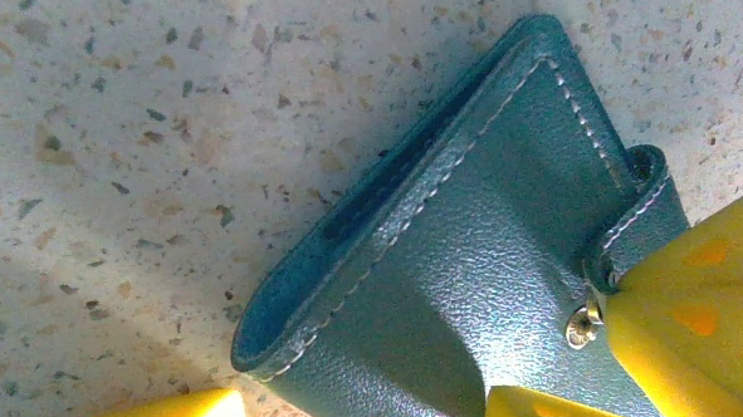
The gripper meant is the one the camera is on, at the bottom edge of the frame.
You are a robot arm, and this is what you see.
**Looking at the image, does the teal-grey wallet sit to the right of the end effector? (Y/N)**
Y

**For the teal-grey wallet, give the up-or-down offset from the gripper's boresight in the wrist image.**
Nudge it 1.1 inches up.

